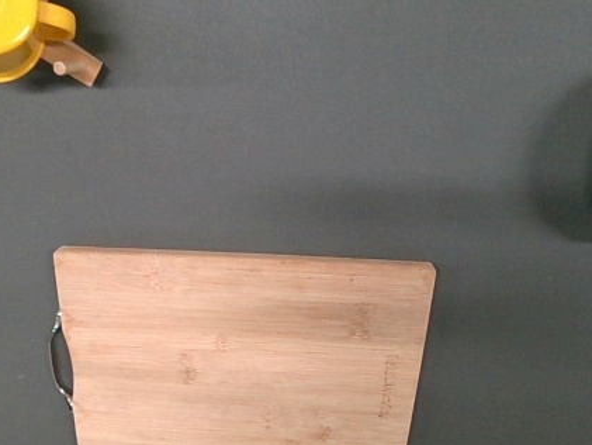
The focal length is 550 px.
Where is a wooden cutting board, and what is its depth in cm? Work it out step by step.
Location: (246, 368)
Edge pixels: (69, 359), (420, 375)
Size in the image = sqrt((420 - 69)**2 + (375 - 359)**2) = 351 px
True size ~ 32.7 cm
Depth = focal length * true size / size in the image = 550 * 32.7 / 351 = 51.2 cm
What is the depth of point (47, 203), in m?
0.474
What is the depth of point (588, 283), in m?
0.459
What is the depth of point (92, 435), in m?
0.553
